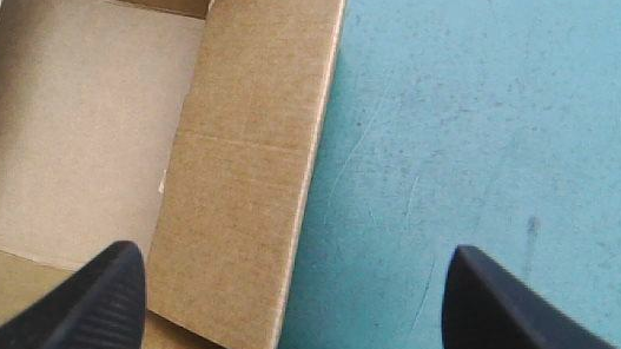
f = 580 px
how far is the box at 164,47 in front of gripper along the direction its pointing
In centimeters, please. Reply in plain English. The fingertips would come level with the box at 164,47 after a forward move of 28.3 centimeters.
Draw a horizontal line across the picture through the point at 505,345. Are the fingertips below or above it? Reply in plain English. In the picture, the fingertips are above the point at 505,345.
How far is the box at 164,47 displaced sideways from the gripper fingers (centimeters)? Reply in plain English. To be in line with the box at 164,47, the fingertips should slide 8.5 centimeters to the left.
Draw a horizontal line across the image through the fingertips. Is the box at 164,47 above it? Yes.
